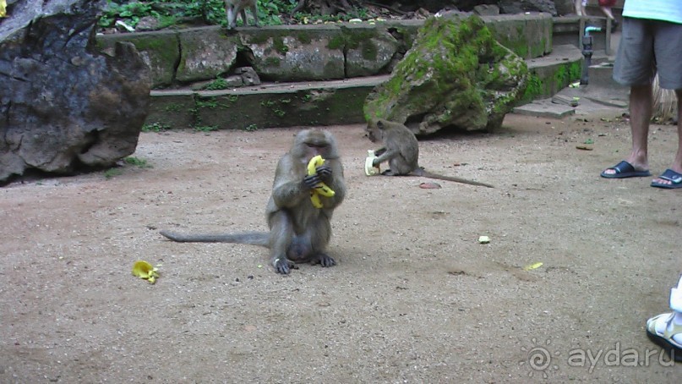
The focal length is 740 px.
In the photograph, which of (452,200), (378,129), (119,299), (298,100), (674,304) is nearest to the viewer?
(674,304)

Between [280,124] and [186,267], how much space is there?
18.8ft

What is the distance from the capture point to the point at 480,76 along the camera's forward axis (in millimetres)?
9109

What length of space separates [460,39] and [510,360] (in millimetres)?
6357

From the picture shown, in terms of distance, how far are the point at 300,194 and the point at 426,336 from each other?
123 cm

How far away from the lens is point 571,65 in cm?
1239

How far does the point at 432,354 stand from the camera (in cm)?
327

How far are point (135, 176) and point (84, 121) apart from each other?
696mm

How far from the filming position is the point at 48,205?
586 centimetres

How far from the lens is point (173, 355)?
3.27 m

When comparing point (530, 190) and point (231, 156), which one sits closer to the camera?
point (530, 190)

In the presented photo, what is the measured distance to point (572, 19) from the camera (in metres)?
14.2

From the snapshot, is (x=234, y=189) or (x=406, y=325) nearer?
(x=406, y=325)

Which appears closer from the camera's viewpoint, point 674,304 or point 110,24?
point 674,304

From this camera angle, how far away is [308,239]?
450 centimetres

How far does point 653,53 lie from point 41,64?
541 cm

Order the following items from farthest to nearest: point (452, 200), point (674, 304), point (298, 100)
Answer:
point (298, 100)
point (452, 200)
point (674, 304)

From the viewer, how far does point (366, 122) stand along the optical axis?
9.86m

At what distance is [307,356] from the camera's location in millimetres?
3264

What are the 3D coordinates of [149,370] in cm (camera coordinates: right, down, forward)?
(-82, 76, 314)

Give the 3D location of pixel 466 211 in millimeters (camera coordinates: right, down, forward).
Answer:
(947, 150, 5570)

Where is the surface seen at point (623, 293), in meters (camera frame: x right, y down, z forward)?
(1.50, 0.54, 3.91)

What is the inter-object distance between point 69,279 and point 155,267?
48cm
